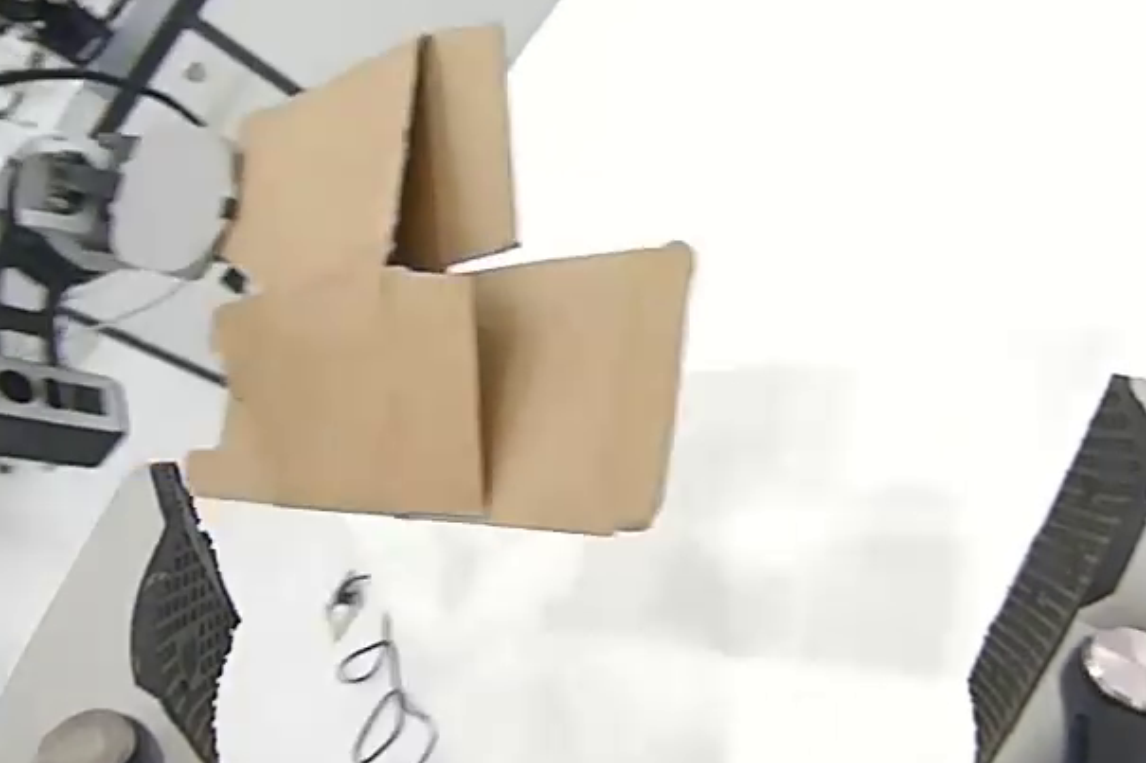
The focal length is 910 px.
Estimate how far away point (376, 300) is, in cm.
28.7
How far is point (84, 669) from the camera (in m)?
0.089
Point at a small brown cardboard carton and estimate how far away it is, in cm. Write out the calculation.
Pixel: (379, 385)
Edges: (424, 515), (479, 30)
Size in the image = √((479 - 424)² + (515 - 30)²) = 488 px
True size ≈ 15.7 cm
Distance from the camera = focal length · true size / size in the image = 910 · 15.7 / 488 = 29.3 cm
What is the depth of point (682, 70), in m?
0.644
